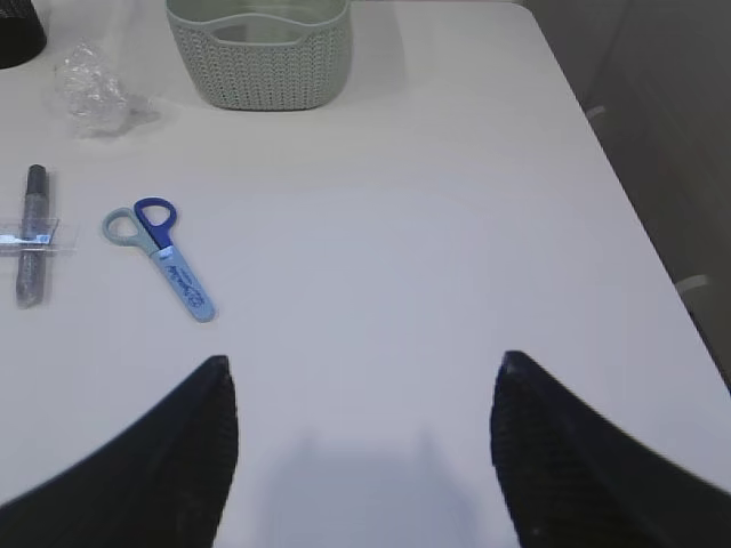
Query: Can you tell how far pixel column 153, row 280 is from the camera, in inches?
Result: Close to 15.8 in.
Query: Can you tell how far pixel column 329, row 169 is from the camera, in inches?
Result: Close to 18.8 in.
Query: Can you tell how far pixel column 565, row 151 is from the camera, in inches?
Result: Close to 20.0 in.
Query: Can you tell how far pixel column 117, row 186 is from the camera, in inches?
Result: Close to 17.8 in.
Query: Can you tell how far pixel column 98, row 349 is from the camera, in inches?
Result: Close to 14.4 in.
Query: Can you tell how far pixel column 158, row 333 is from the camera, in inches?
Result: Close to 14.8 in.
